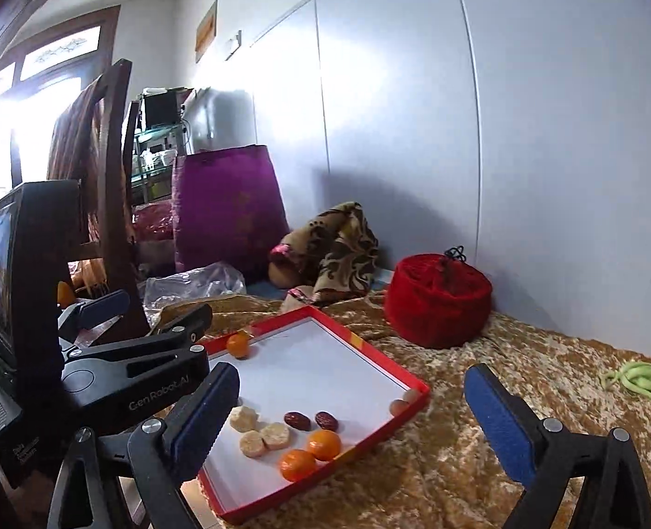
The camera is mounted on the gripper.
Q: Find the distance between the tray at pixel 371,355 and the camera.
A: 36.8 cm
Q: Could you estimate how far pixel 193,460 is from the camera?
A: 6.4 cm
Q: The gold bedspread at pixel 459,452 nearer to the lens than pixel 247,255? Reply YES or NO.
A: YES
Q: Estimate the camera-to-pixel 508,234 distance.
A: 39.4 cm
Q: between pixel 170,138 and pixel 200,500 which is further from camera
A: Pixel 170,138
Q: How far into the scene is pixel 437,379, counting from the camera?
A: 32.1 cm
